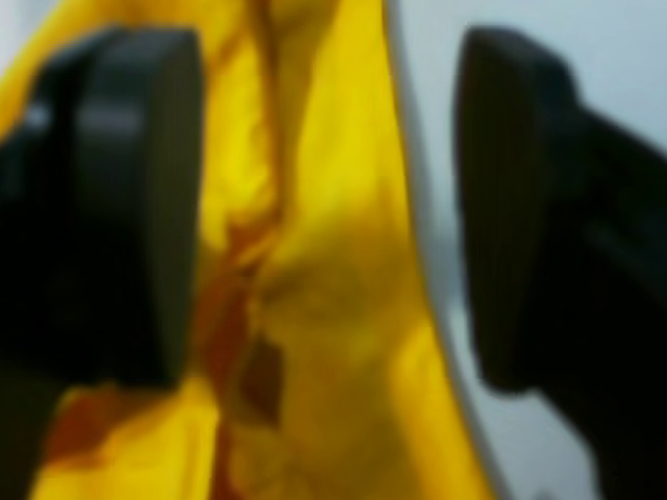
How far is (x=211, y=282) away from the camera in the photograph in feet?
0.768

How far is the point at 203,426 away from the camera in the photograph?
0.224m

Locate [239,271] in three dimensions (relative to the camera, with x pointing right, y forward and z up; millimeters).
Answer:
(-25, 235, -5)

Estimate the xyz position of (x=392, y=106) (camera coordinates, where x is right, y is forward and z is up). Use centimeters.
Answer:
(1.6, 23.2, 3.9)

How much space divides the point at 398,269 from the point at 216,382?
5.6cm

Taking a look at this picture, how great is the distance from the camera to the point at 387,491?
0.219 m

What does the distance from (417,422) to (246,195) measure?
7.3 centimetres

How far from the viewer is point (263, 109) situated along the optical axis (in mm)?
234

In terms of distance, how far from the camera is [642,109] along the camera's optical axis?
0.214 metres

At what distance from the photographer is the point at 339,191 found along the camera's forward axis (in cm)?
23.2

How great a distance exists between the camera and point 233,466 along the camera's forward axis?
222 mm

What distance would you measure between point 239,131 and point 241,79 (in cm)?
1.4

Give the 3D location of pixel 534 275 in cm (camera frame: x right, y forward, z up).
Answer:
(1.9, 8.3, -0.2)

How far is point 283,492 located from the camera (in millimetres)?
222

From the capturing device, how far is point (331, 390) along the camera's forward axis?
22.6 cm
